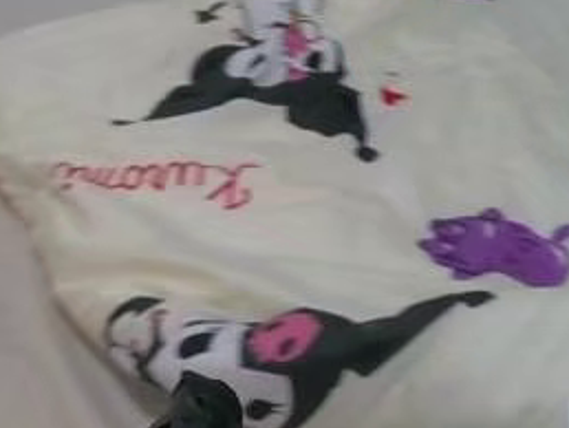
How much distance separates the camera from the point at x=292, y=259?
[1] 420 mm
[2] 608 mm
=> [2]
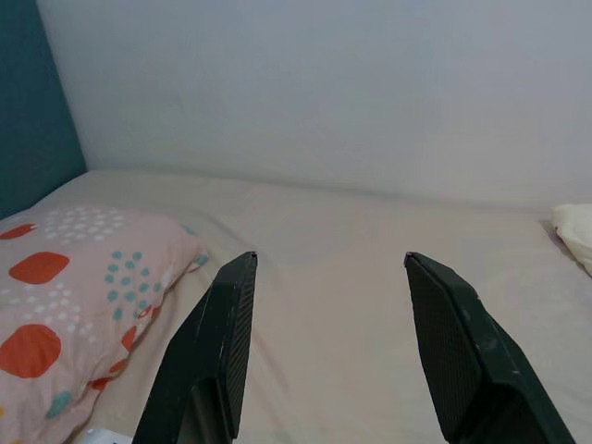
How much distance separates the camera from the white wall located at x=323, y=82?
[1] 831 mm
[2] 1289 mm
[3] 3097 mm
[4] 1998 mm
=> [1]
